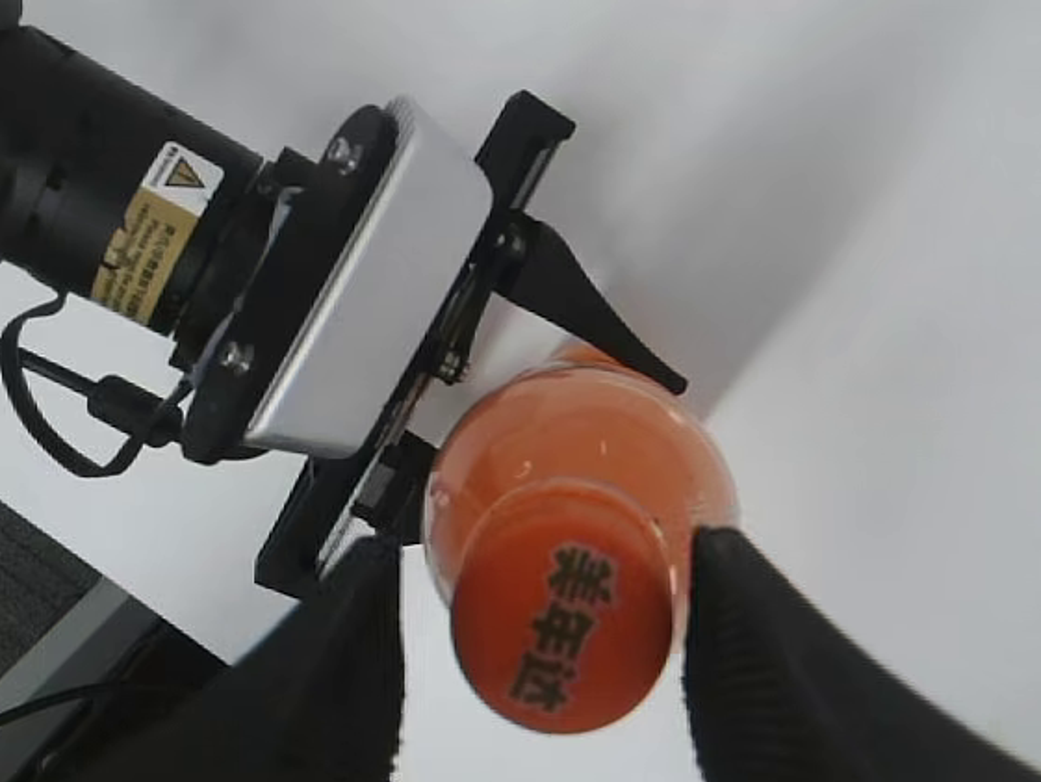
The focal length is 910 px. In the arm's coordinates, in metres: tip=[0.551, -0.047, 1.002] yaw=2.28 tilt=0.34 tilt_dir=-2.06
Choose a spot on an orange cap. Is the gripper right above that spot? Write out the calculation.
Orange cap: pixel (561, 602)
Spot straight below the gripper: (546, 602)
Error right in the image: about 0.003 m
Error up in the image: about 0.003 m
Image right, in the arm's axes = (cos(yaw), sin(yaw)) = (cos(2.28), sin(2.28)) = (-0.651, 0.759)
Image up, in the arm's axes = (-sin(yaw), cos(yaw)) = (-0.759, -0.651)
Move = error right * image right + error up * image up = 0.003 * (-0.651, 0.759) + 0.003 * (-0.759, -0.651) = (-0.004, 0.000) m
Goal = tip + move = (0.551, -0.047) + (-0.004, 0.000) = (0.547, -0.047) m
Length of the move = sqrt((-0.004)^2 + 0.000^2) = 0.004 m
Lined up (within 0.02 m)? 0.004 < 0.02, so yes
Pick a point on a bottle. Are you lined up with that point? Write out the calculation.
Bottle: pixel (574, 483)
Spot straight below the gripper: (546, 602)
Error right in the image: about 0.003 m
Error up in the image: about 0.016 m
Image right, in the arm's axes = (cos(yaw), sin(yaw)) = (cos(2.28), sin(2.28)) = (-0.651, 0.759)
Image up, in the arm's axes = (-sin(yaw), cos(yaw)) = (-0.759, -0.651)
Move = error right * image right + error up * image up = 0.003 * (-0.651, 0.759) + 0.016 * (-0.759, -0.651) = (-0.014, -0.008) m
Goal = tip + move = (0.551, -0.047) + (-0.014, -0.008) = (0.537, -0.055) m
Length of the move = sqrt((-0.014)^2 + (-0.008)^2) = 0.016 m
Lined up (within 0.02 m)? 0.016 < 0.02, so yes
